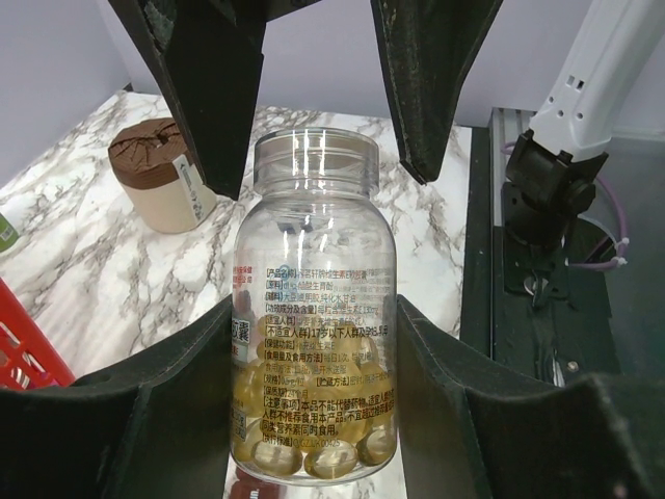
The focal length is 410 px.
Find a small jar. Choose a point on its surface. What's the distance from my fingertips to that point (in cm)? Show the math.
Where the fingertips would meet: at (317, 305), depth ~ 14.9 cm
Small jar: at (315, 410), depth ~ 10.2 cm
Ahead = object depth - fingertip depth = 10.2 - 14.9 = -4.7 cm
Right of the fingertips ~ 0.1 cm
Down from the fingertips ~ 2.0 cm
Distance = sqrt(ahead**2 + right**2 + down**2) = sqrt((-4.7)**2 + 0.1**2 + 2.0**2) = 5.1 cm
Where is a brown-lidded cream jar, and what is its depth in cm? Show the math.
Position in the image: (156, 171)
Edge pixels: (132, 125), (189, 229)
Span in the image = sqrt((189 - 132)**2 + (229 - 125)**2) = 119 px
Real span ~ 14.7 cm
Depth = focal length * real span / span in the image = 410 * 14.7 / 119 = 50.6 cm
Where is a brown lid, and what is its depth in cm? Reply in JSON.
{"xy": [143, 150], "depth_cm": 48.7}
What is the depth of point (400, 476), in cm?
35.1
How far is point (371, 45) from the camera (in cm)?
67.9
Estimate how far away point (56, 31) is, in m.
0.681
